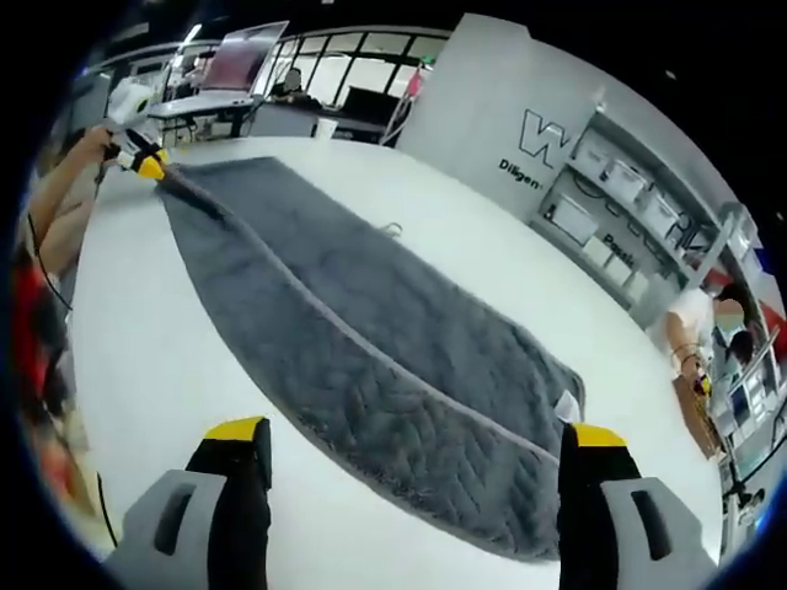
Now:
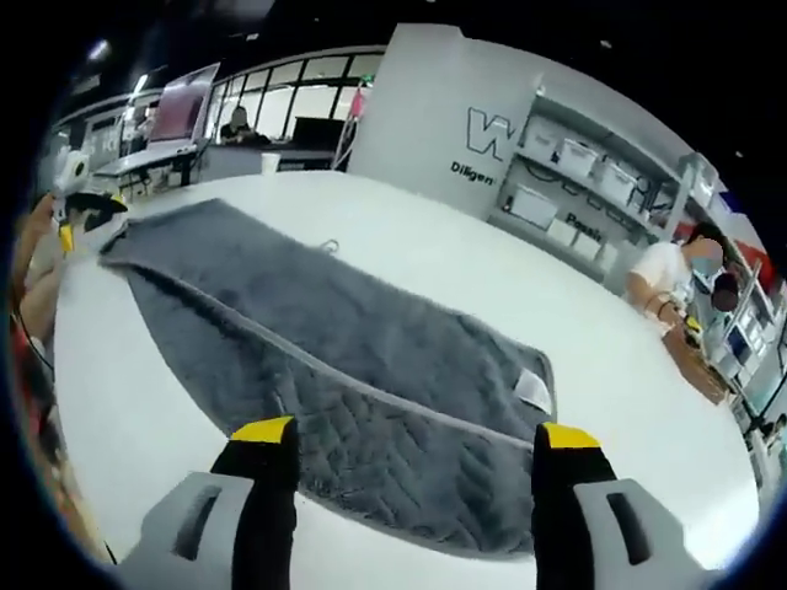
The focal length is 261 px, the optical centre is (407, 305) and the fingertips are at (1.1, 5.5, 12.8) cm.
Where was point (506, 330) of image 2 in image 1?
[550, 348]
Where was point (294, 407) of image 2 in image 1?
[375, 404]
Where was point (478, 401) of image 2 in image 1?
[527, 414]
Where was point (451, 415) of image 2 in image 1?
[506, 427]
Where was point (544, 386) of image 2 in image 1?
[578, 409]
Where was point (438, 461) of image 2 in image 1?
[498, 472]
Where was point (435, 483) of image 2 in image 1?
[494, 492]
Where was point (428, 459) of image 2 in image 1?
[491, 469]
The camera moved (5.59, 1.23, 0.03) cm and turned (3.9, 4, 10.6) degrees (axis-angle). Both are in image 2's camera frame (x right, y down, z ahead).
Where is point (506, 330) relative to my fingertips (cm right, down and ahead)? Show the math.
Same point in image 1: (550, 348)
Lens distortion: too large to triangulate
Depth by eye ≈ 33.2 cm
Right of the camera ≈ 13.3 cm
Down from the camera ≈ 3.3 cm
From the fingertips = (right, down, depth) - fingertips = (13.3, 3.3, 33.2) - (1.1, 5.5, 12.8) = (12.2, -2.2, 20.4) cm
Between the fingers? no
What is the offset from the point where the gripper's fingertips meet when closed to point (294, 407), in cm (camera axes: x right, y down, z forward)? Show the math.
Same point in image 1: (375, 404)
Lens distortion: too large to triangulate
Depth by eye ≈ 16.0 cm
Right of the camera ≈ -7.9 cm
Down from the camera ≈ 7.1 cm
From the fingertips = (right, down, depth) - fingertips = (-7.9, 7.1, 16.0) - (1.1, 5.5, 12.8) = (-9.0, 1.6, 3.2) cm
Between the fingers? no
